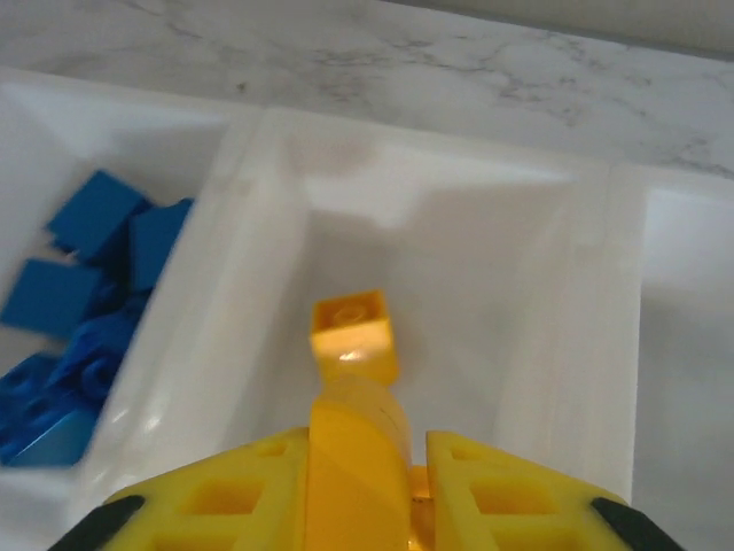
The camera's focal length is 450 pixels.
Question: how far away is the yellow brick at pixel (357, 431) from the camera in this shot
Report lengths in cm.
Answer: Roughly 8.2 centimetres from the viewpoint.

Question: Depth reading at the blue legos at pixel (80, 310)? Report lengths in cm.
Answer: About 19.0 centimetres from the camera.

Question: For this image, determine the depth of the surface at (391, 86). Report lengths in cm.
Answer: The camera is 26.5 centimetres from the surface at (391, 86).

